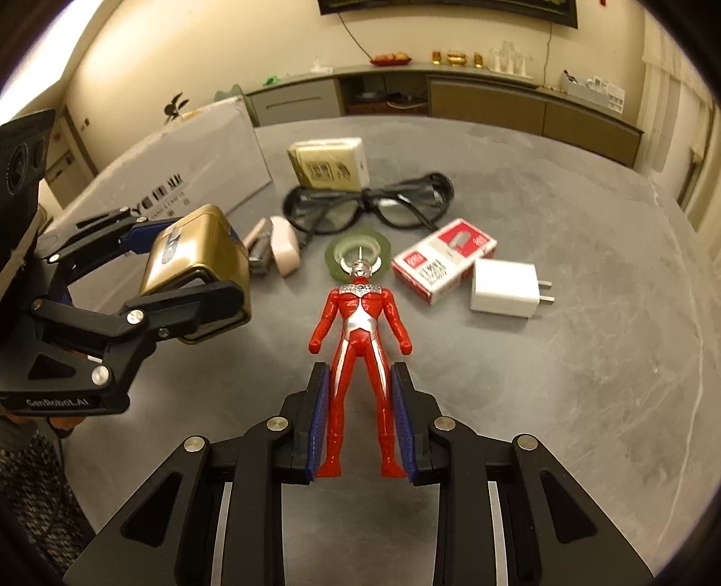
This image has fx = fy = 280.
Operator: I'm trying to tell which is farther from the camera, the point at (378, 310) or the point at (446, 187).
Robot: The point at (446, 187).
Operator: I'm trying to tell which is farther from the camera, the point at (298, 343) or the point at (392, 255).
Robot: The point at (392, 255).
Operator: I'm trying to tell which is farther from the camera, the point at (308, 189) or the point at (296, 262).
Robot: The point at (308, 189).
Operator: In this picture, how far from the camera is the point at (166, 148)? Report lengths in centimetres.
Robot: Around 19.3 centimetres.
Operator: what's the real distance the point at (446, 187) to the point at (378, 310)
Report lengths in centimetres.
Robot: Around 13.7 centimetres.
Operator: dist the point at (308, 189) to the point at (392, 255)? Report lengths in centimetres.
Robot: Around 10.0 centimetres.
